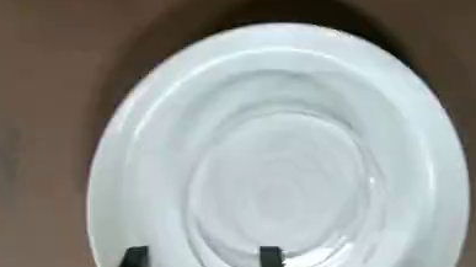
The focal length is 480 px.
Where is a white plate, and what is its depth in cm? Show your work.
Location: (294, 138)
Edges: (94, 254), (453, 130)
Size in the image = √((453 - 94)² + (254 - 130)²) = 380 px
Physical size ≈ 18.3 cm
Depth = focal length × physical size / size in the image = 480 × 18.3 / 380 = 23.1 cm
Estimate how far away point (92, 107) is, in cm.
23.6
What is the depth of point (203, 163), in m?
0.239
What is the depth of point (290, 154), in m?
0.240
